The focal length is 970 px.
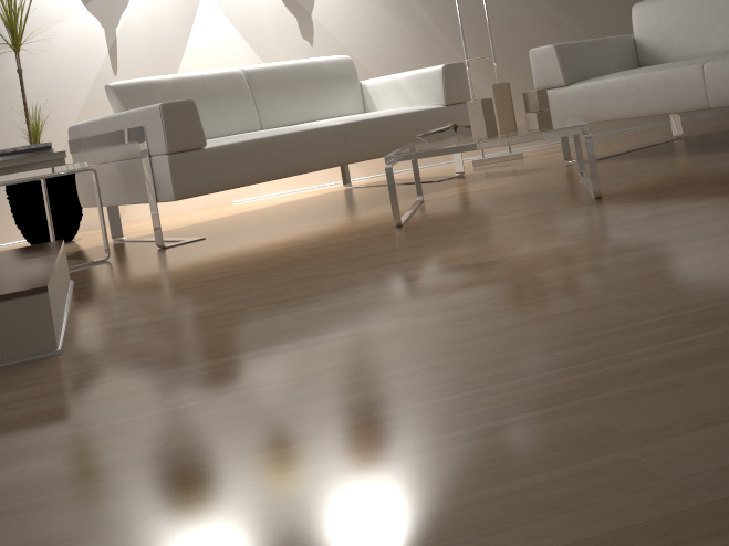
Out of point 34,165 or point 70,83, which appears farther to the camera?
point 70,83

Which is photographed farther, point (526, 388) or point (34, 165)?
point (34, 165)

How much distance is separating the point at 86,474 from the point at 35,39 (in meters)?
4.53

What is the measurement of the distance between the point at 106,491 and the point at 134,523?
0.13 meters

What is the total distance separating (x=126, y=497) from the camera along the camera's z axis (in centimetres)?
123

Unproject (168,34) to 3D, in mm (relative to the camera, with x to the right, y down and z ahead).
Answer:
(-1150, -1387, 5514)

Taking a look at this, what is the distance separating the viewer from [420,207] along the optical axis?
3.87 m

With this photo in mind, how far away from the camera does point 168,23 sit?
551cm

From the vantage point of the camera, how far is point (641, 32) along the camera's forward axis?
189 inches

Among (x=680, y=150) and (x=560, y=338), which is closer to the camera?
(x=560, y=338)

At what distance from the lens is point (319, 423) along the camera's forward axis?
140 cm

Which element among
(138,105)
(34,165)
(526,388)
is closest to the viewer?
(526,388)

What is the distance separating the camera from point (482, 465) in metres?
1.15

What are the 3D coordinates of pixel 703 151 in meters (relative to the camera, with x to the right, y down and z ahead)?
(1.46, -0.52, 4.20)

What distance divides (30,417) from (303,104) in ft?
11.3

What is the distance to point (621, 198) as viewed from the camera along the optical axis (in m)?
3.17

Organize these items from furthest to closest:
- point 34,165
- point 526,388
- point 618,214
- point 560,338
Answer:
point 34,165, point 618,214, point 560,338, point 526,388

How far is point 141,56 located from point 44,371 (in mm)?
3822

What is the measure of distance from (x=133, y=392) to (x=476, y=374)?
2.01ft

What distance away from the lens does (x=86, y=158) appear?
4.29 meters

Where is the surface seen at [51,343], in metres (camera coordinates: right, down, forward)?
(-0.69, 0.15, 2.17)

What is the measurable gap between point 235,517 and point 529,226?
75.9 inches

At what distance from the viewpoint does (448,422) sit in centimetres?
131
